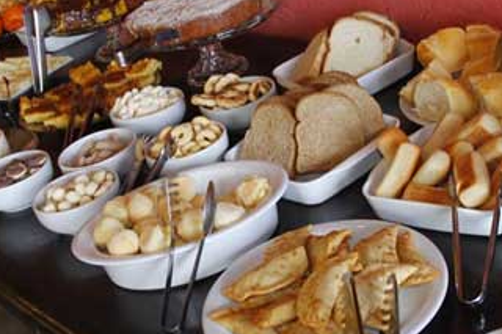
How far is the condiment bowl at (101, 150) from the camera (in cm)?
124.7
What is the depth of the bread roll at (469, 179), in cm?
88.0
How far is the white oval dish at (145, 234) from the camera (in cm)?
91.7
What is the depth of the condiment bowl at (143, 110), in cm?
134.3
